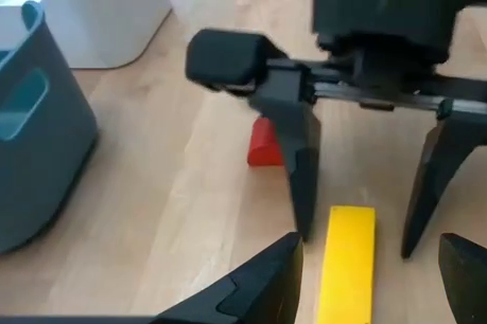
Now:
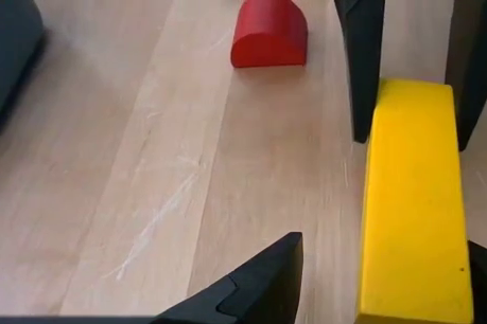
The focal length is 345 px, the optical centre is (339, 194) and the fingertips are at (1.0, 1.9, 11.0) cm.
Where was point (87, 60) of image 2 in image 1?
[131, 154]
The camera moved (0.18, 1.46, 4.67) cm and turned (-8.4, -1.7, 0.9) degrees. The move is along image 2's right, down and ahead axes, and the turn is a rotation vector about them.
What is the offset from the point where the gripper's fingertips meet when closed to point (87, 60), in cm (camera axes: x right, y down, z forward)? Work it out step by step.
Match in image 1: (131, 154)
Lens distortion: small
With the camera's turn undone = (131, 154) rotated by (8.4, 1.7, -0.9) degrees = (138, 106)
Shift in x = 138 - 87 = 51 px
Pixels from centre = 138 - 339 = -201 px
Depth = (focal length * move right - pixels from centre * move ahead) / shift = (345 * 0.18 - (-201) * 4.67) / 51 = (62.1 - (-938.67)) / 51 = 1000.77 / 51 = 19.6 cm
Right of the camera: about -14.5 cm
Down from the camera: about -7.7 cm
From the fingertips = (right, down, depth) - fingertips = (-14.5, -7.7, 19.6) - (1.0, 1.9, 11.0) = (-15.5, -9.6, 8.6) cm
If I closed now, would that point be between the fingertips? no
